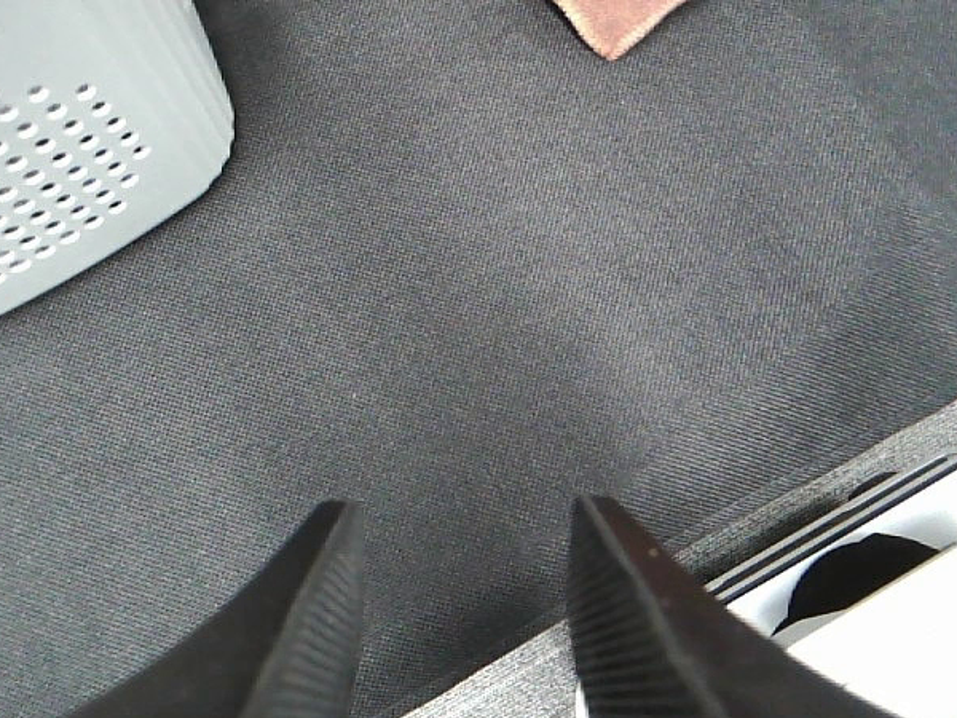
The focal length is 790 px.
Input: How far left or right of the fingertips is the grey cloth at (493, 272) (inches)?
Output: right by 0.6 inches
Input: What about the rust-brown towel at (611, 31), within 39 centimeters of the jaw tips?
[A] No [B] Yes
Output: [B]
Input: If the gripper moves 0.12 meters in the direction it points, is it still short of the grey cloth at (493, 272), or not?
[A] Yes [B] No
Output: [A]
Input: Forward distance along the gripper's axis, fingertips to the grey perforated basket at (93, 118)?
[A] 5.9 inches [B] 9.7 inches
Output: [A]
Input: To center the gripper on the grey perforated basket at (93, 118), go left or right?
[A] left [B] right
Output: [A]
